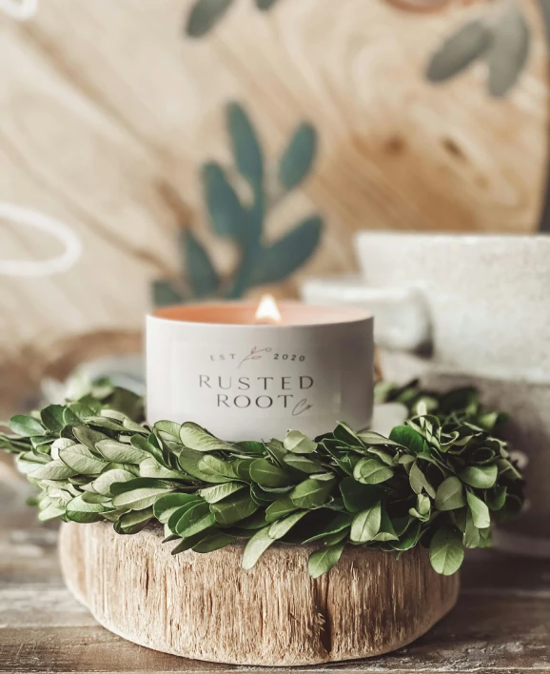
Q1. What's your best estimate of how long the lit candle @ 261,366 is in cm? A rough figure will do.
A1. Somewhere around 9 centimetres.

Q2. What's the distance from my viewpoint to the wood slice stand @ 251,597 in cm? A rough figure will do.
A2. Somewhere near 40 centimetres.

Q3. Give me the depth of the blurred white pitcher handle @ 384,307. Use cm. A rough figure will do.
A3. About 51 centimetres.

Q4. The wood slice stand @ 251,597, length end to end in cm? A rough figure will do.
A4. About 14 centimetres, I think.

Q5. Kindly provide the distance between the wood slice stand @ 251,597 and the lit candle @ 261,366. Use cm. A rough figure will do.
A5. Straight line: 8 centimetres.

